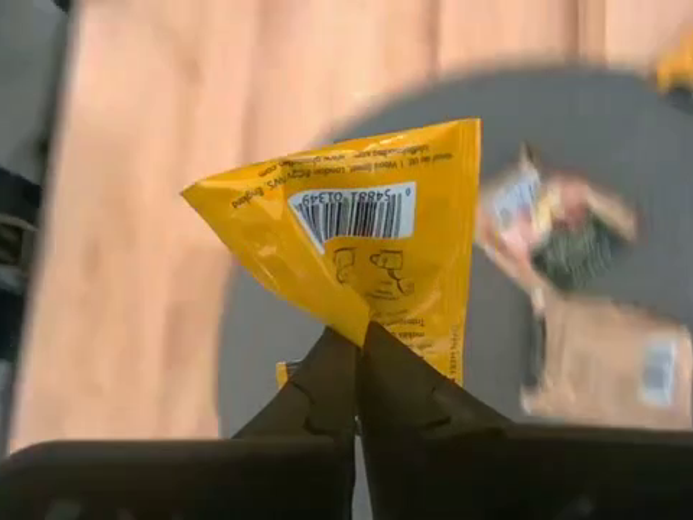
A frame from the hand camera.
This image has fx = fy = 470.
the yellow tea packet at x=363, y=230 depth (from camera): 98 mm
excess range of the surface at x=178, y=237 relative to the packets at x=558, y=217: 83 mm
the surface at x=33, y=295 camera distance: 386 mm
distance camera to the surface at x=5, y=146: 1606 mm
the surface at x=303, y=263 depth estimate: 91 mm
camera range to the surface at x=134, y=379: 342 mm
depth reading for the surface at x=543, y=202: 266 mm
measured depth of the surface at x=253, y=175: 85 mm
